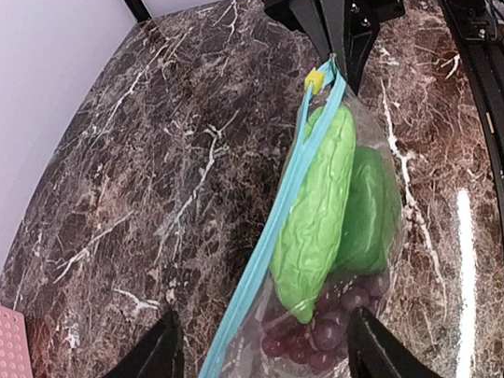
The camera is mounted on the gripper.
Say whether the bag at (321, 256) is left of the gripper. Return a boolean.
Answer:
False
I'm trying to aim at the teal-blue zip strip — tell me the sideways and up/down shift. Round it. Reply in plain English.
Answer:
In the plane perpendicular to the gripper's axis, the tool must move to align with the teal-blue zip strip by 1 inch to the right and 1 inch up.
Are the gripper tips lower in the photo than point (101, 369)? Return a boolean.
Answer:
False.
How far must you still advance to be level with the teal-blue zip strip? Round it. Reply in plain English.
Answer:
The gripper's remaining advance to be level with the teal-blue zip strip is 3 inches.
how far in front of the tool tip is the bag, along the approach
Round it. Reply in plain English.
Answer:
Moving straight along its axis, the tool tip reaches the level of the bag after 2 inches.
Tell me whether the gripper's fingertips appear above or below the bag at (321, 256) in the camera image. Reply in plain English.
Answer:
In the camera image, the gripper's fingertips are below the bag at (321, 256).
